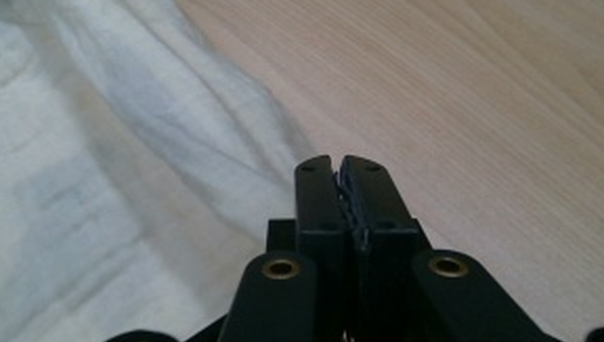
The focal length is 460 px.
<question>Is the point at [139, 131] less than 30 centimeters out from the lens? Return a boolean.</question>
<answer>true</answer>
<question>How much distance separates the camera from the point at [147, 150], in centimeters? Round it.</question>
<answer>18</answer>
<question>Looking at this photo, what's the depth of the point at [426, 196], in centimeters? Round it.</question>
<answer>17</answer>
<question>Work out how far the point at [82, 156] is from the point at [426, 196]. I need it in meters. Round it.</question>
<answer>0.14</answer>
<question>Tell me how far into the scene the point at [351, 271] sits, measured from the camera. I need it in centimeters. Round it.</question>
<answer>8</answer>
